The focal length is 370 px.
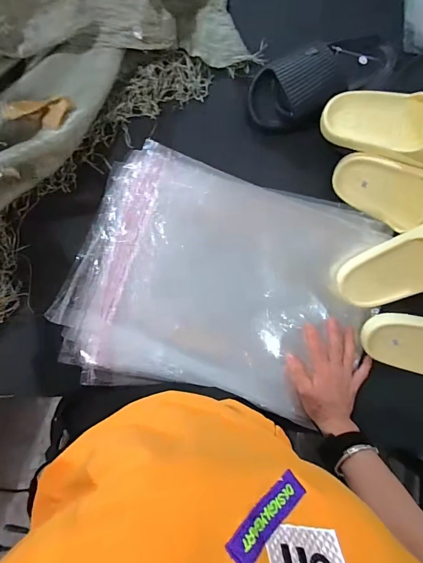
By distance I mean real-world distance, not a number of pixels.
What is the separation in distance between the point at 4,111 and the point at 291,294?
0.453 meters

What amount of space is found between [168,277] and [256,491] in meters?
0.344

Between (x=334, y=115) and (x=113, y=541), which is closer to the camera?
(x=113, y=541)

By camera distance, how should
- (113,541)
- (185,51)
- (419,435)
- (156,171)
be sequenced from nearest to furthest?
(113,541) → (156,171) → (185,51) → (419,435)

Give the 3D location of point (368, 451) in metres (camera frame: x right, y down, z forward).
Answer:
(0.199, 0.215, 0.472)

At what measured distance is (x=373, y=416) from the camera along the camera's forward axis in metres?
0.921

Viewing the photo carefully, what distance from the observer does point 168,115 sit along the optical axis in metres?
0.578

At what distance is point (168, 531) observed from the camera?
0.180 metres

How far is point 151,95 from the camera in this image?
572mm

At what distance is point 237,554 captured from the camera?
178mm

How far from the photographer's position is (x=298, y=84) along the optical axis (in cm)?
57.5

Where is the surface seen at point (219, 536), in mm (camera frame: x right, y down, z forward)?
(4, 125, 183)

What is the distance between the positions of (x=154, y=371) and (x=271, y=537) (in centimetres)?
31.8

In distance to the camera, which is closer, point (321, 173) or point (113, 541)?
point (113, 541)

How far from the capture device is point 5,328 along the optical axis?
508 mm

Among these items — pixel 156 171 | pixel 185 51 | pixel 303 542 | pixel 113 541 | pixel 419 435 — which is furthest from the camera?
pixel 419 435

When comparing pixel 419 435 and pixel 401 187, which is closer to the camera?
pixel 401 187

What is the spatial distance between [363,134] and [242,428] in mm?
470

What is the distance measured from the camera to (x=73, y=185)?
546 millimetres

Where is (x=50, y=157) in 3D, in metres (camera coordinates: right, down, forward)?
(-0.216, -0.167, 0.501)

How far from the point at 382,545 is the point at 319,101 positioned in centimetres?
56.0

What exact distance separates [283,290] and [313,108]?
0.283m

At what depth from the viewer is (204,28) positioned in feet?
1.950
